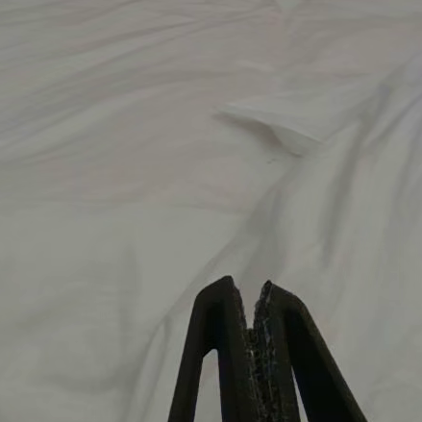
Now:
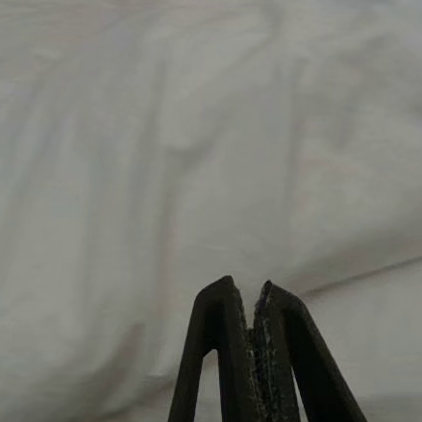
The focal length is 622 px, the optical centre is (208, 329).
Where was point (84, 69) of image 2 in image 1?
out of view
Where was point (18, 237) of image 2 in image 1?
out of view
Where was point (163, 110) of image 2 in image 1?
out of view
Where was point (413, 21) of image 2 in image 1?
out of view
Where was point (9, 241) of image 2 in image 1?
out of view
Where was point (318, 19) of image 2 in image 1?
out of view
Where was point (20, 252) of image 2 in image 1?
out of view
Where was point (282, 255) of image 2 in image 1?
out of view
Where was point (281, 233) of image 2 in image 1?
out of view
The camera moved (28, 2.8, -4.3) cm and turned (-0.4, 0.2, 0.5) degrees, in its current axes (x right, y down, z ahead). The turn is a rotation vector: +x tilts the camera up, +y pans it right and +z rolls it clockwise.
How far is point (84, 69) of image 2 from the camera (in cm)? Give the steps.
Same point in image 1: out of view, so can't triangulate
Depth ≈ 44.2 cm
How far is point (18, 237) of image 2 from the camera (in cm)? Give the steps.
Same point in image 1: out of view, so can't triangulate
Depth ≈ 39.7 cm
